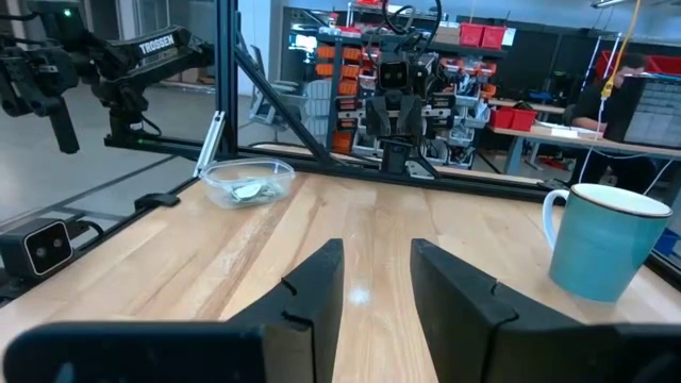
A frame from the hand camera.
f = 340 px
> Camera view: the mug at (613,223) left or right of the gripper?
Right.
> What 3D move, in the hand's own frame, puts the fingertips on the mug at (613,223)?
Right: 10.9 in, down: 4.0 in, forward: 9.2 in.
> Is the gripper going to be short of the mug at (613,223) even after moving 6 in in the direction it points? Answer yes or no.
yes
